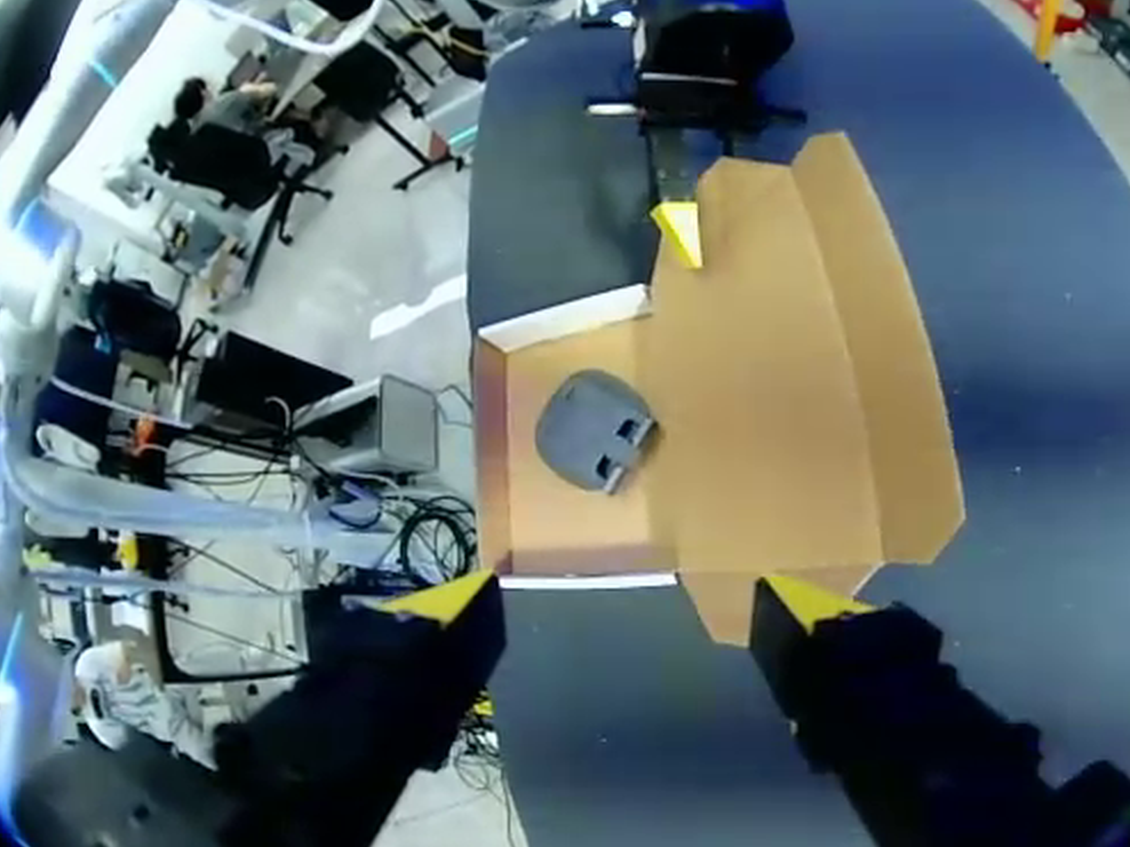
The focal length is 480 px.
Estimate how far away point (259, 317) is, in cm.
219.1
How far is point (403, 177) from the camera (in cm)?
181.7
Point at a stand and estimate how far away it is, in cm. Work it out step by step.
Position in the image: (598, 431)
Edge pixels: (562, 478), (626, 383)
Apparent size = sqrt((626 - 562)^2 + (478 - 383)^2) = 115 px
Physical size ≈ 8.3 cm
Depth = focal length * physical size / apparent size = 480 * 8.3 / 115 = 34.6 cm
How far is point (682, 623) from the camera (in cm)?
30.1
